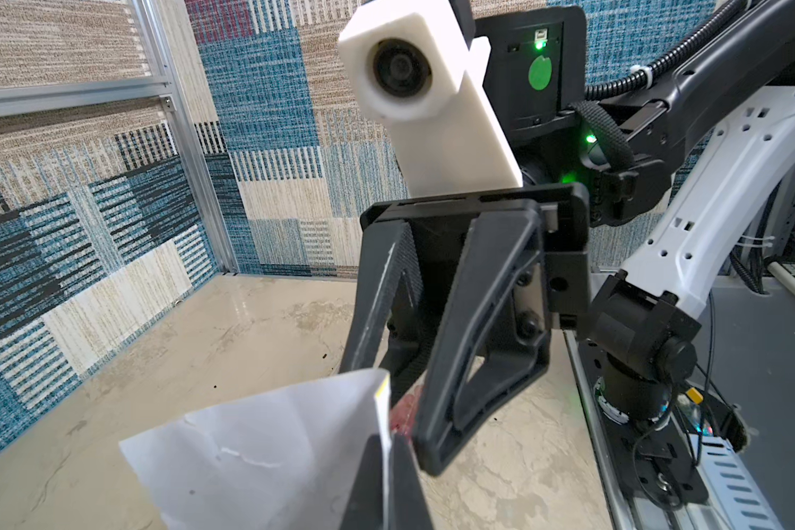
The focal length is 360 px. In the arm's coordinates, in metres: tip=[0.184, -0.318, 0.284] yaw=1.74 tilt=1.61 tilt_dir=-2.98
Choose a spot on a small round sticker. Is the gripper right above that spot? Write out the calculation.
Small round sticker: pixel (541, 70)
Going straight down, the gripper lands at: (392, 454)
Error right in the picture ≈ 0.095 m
Error up in the picture ≈ 0.154 m
Picture right, in the arm's axes = (cos(yaw), sin(yaw)) = (cos(1.74), sin(1.74)) = (-0.168, 0.986)
Picture up, in the arm's axes = (-sin(yaw), cos(yaw)) = (-0.986, -0.168)
Move = error right · picture right + error up · picture up = 0.095 · (-0.168, 0.986) + 0.154 · (-0.986, -0.168) = (-0.168, 0.068) m
Target = tip + move = (0.184, -0.318) + (-0.168, 0.068) = (0.016, -0.250) m
Length of the move = √((-0.168)² + 0.068²) = 0.181 m
Lined up (within 0.02 m)? 0.181 ≥ 0.02, so no
